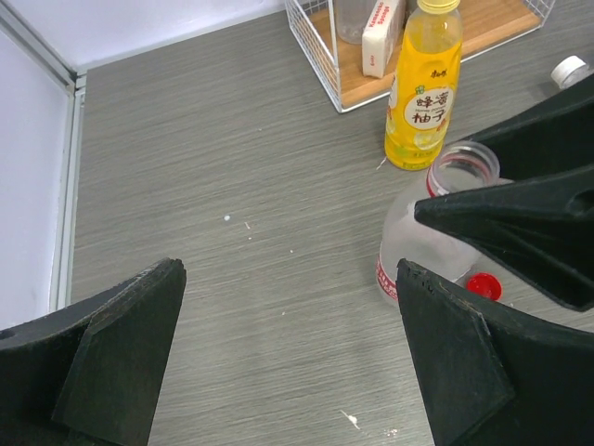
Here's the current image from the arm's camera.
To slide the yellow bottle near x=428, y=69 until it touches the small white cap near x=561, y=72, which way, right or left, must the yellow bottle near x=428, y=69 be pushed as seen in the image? Right.
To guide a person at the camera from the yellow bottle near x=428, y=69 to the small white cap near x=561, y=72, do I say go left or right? Right.
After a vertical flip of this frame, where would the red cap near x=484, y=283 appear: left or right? Right.
